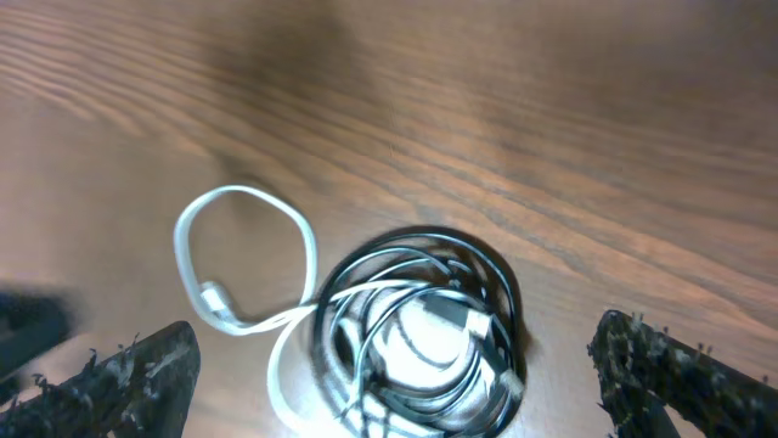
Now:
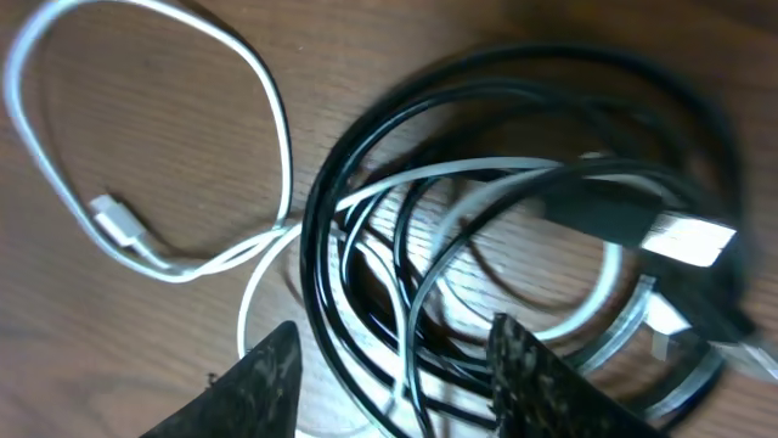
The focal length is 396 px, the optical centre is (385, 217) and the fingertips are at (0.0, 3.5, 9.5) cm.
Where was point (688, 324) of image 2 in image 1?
[495, 373]
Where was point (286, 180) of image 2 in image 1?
[309, 283]
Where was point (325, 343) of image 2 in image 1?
[319, 377]
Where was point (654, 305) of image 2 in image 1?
[482, 365]
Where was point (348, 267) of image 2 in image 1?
[334, 333]
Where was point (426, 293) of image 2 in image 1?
[368, 344]
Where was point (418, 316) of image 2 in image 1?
[367, 361]
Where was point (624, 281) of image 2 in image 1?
[471, 353]
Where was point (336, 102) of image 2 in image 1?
[339, 247]
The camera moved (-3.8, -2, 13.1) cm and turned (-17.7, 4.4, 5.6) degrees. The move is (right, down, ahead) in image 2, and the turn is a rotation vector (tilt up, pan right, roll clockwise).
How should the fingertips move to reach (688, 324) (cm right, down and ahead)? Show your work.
In image 1: (495, 373)
Lens distortion: small
Without the rotation = (495, 373) rotated by (17.7, -4.4, -5.6) degrees = (465, 233)
Shift in x = 465 - 688 = -223 px
Pixels from centre = 465 - 385 = 80 px
Depth = (focal length × move right - pixels from centre × move ahead) / shift = (396 × (-3.8) - 80 × 13.1) / (-223) = (-1504.8 - 1048) / (-223) = -2552.8 / (-223) = 11.4 cm
Right of the camera ≈ 8.9 cm
Down from the camera ≈ 3.1 cm
Offset = (right, down, depth) - fingertips = (8.9, 3.1, 11.4) - (0.0, 3.5, 9.5) = (8.9, -0.4, 1.9) cm
Would the fingertips close on that exact spot? no
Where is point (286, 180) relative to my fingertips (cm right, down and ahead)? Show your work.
In image 1: (309, 283)
Lens distortion: small
Without the rotation = (309, 283) rotated by (17.7, -4.4, -5.6) degrees = (278, 169)
Shift in y = 169 - 180 = -11 px
Pixels from centre = 169 - 217 = -48 px
Depth = (focal length × move down - pixels from centre × move ahead) / shift = (396 × (-2) - (-48) × 13.1) / (-11) = (-792 - (-628.8)) / (-11) = -163.2 / (-11) = 14.8 cm
Right of the camera = (x - centre x) × depth / focal length = (286 - 385) × 14.8 / 396 = -3.7 cm
Down from the camera = (y - centre y) × depth / focal length = (180 - 217) × 14.8 / 396 = -1.4 cm
Offset = (right, down, depth) - fingertips = (-3.7, -1.4, 14.8) - (0.0, 3.5, 9.5) = (-3.7, -4.9, 5.3) cm
Would the fingertips close on that exact spot? no
